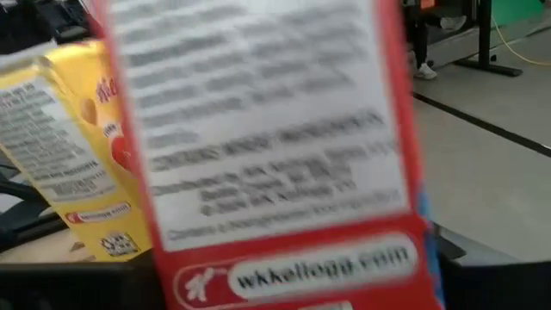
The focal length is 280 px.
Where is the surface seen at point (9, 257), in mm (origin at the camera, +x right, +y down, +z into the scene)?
(-578, 215, 592)

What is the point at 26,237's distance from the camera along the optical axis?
632 mm

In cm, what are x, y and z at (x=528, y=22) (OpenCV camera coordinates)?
(276.6, -149.1, 310.8)

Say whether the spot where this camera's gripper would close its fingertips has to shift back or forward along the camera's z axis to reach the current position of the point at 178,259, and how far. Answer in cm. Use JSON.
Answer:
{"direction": "back", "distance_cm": 5.6}

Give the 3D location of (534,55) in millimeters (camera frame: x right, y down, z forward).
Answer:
(2292, -910, 2512)

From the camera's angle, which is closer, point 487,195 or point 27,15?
point 27,15

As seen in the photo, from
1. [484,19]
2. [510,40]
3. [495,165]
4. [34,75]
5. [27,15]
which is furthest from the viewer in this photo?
[510,40]

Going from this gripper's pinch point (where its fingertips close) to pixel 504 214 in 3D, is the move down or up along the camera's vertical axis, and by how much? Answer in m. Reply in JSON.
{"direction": "down", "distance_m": 0.247}

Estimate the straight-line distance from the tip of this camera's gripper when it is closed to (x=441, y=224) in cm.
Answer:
144.8

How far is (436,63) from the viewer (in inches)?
120.14

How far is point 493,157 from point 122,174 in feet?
6.368

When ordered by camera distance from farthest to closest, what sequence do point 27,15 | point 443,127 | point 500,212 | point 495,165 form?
1. point 443,127
2. point 495,165
3. point 500,212
4. point 27,15

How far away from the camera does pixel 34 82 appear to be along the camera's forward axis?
0.099m

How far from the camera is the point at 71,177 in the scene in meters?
0.117

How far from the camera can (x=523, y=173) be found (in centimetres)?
141.7

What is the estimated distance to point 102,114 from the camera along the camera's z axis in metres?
0.102

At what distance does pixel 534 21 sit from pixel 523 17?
11.6cm

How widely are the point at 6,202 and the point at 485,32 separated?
131.82 inches

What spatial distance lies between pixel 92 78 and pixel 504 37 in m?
4.005

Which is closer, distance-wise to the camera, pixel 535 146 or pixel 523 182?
pixel 523 182

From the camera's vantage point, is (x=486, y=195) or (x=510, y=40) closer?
(x=486, y=195)

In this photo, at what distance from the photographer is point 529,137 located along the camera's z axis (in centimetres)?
162.3

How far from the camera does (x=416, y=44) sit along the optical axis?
2814mm

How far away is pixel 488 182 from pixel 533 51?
2069mm

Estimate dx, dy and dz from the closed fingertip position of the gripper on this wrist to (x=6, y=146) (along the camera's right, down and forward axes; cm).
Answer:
(-12.3, -2.2, 0.4)

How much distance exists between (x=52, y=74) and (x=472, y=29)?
4309mm

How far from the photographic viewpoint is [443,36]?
339.1 cm
